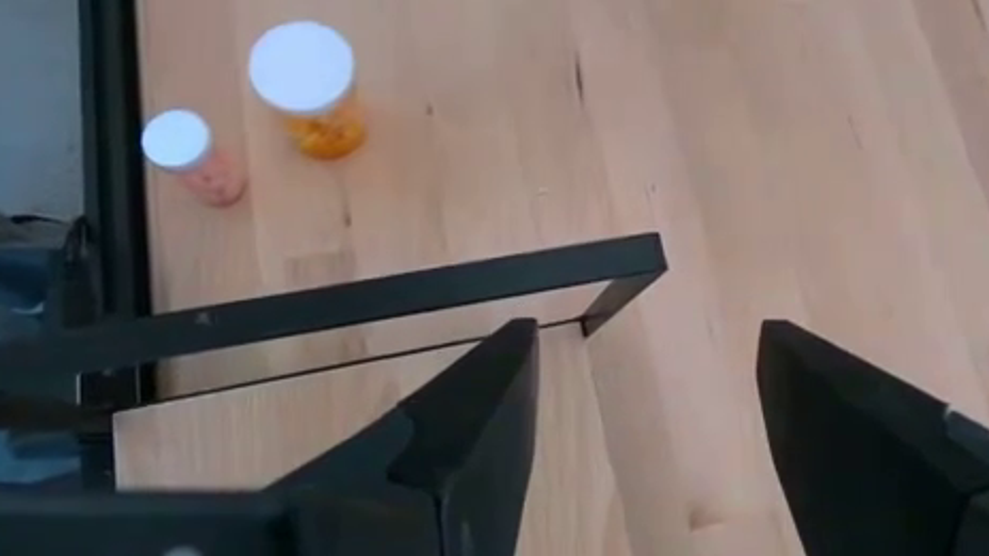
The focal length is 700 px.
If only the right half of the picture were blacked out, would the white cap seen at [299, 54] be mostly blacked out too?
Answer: No.
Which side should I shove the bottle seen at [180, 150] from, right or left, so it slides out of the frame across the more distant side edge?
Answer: Left.
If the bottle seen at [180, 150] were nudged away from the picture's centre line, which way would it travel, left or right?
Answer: Left.
